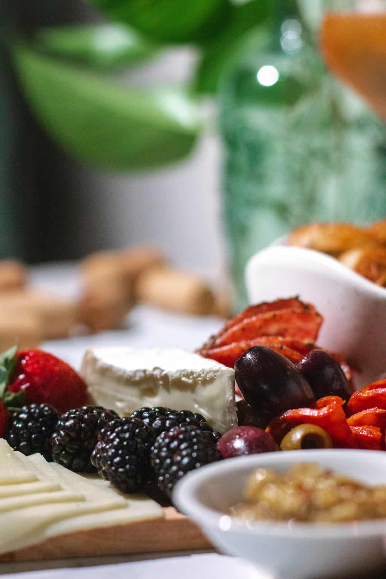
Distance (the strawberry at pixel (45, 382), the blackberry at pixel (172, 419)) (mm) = 73
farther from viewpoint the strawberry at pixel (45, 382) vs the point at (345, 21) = point at (345, 21)
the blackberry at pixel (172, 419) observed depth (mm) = 381
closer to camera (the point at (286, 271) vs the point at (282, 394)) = point at (282, 394)
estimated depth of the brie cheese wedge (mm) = 407
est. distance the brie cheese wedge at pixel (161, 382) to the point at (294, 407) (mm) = 52
